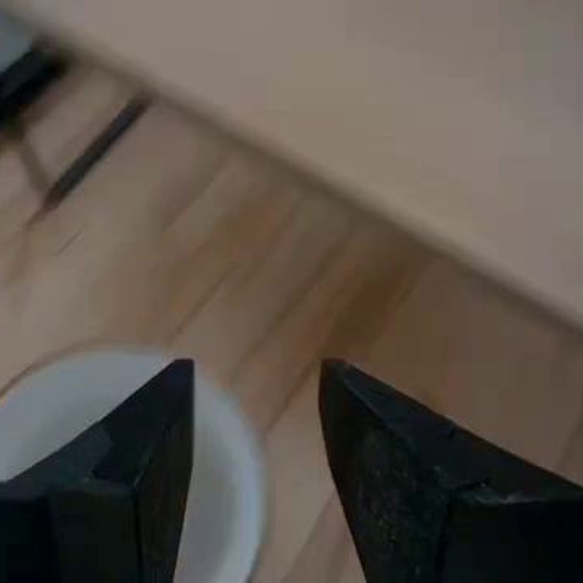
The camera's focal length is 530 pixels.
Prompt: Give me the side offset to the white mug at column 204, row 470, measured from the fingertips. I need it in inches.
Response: 0.7in left

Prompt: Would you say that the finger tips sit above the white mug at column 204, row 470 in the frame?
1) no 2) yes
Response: 2) yes

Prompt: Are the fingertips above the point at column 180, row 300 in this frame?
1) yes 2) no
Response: 2) no

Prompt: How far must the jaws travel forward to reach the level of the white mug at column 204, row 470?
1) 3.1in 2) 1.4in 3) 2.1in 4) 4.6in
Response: 4) 4.6in

